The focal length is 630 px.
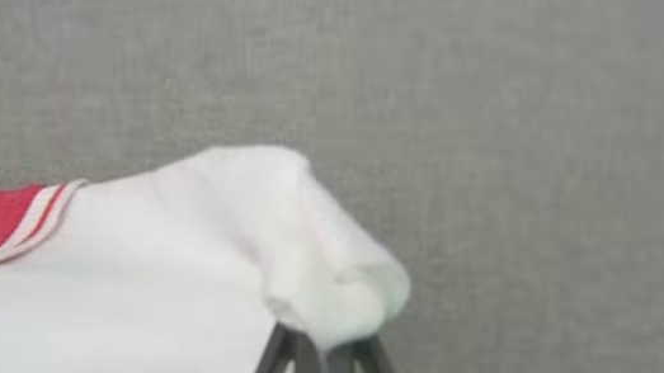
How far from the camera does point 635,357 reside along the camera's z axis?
0.689 ft

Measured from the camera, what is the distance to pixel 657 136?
9.71 inches

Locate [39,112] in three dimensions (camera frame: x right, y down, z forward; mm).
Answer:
(-119, -30, 256)

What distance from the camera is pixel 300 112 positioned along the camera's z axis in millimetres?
252

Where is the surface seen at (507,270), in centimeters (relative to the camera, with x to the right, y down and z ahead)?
(6.3, 3.0, 22.2)

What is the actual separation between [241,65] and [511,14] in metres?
0.113

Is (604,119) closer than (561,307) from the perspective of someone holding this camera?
No

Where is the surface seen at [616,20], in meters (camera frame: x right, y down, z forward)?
(0.117, -0.067, 0.271)

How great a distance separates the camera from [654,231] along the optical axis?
22.9 centimetres

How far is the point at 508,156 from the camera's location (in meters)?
0.242

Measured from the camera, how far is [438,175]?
0.782 ft

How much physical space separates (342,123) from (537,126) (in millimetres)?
75

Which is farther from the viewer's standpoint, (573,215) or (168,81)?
(168,81)

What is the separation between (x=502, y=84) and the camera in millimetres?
256

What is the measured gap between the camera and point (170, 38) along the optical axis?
271 mm

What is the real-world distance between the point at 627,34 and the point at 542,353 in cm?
14.0

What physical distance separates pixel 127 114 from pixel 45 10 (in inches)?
2.83

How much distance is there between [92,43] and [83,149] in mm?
52

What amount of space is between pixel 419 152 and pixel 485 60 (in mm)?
51

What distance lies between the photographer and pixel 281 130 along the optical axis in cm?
24.8
